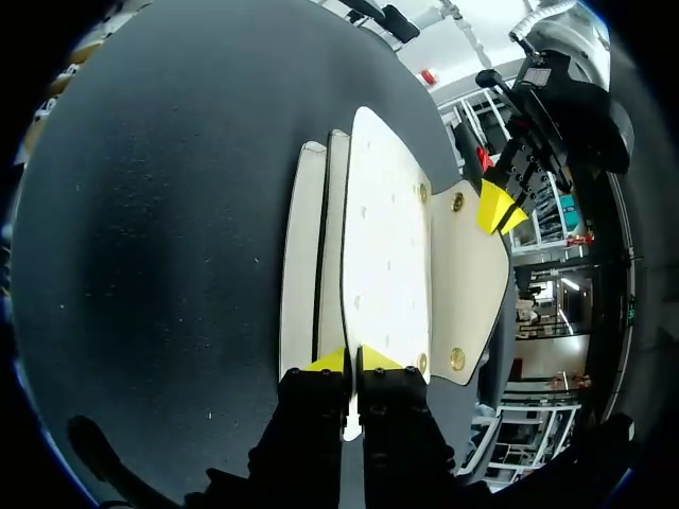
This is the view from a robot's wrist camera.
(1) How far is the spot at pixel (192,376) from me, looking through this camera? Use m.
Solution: 0.089
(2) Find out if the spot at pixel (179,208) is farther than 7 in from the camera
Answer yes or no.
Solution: No
